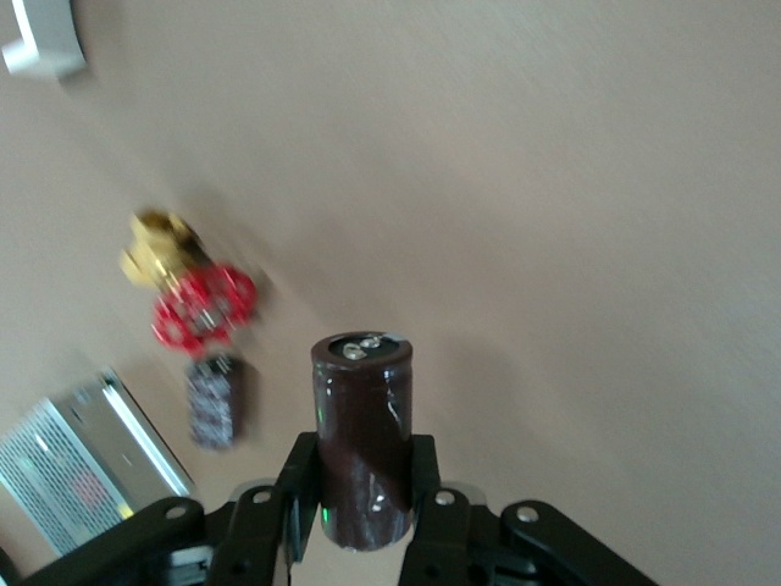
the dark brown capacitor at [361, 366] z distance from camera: 13.5 centimetres.
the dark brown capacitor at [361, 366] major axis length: 6.7 centimetres.
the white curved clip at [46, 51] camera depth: 22.8 centimetres.
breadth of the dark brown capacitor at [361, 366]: 2.8 centimetres.
